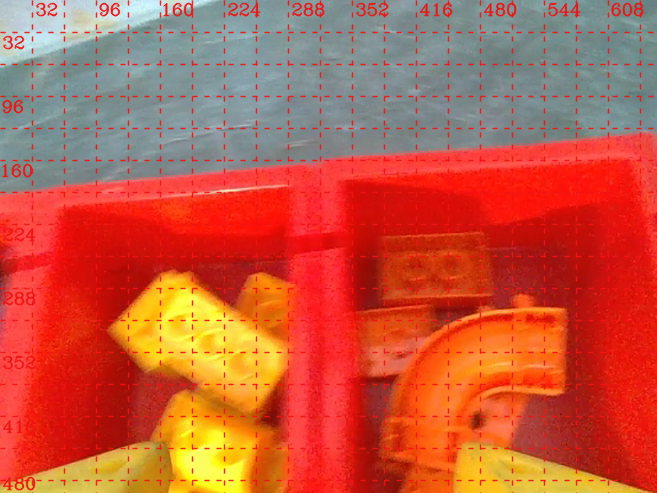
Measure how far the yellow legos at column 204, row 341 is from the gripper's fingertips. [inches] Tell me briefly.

Looks like 5.0 inches.

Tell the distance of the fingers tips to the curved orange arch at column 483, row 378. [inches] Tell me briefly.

Distance is 4.7 inches.

